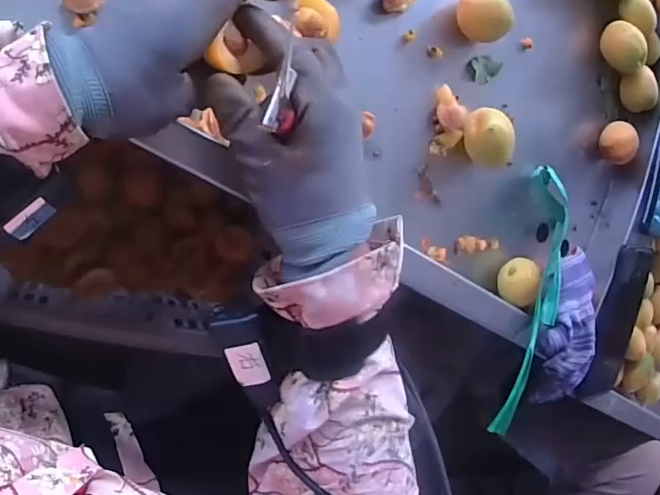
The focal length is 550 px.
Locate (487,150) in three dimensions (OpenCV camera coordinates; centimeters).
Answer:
(13.7, -7.5, 45.4)

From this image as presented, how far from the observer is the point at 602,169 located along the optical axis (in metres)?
0.571

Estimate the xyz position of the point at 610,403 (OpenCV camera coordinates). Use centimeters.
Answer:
(35.6, 19.6, 59.8)

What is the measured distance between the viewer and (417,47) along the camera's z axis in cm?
44.8

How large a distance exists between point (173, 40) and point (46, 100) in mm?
67

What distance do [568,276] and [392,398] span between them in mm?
271

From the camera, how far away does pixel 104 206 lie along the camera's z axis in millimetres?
576

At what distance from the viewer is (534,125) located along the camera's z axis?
1.696ft

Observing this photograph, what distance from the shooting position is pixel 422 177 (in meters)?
0.467

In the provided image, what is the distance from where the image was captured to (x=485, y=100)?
1.591ft

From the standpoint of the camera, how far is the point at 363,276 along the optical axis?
0.947 feet

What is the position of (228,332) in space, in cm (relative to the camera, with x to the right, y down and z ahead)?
(-5.7, 4.9, 31.3)

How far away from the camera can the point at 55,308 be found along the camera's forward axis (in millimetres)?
526

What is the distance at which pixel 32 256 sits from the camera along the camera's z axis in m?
0.543
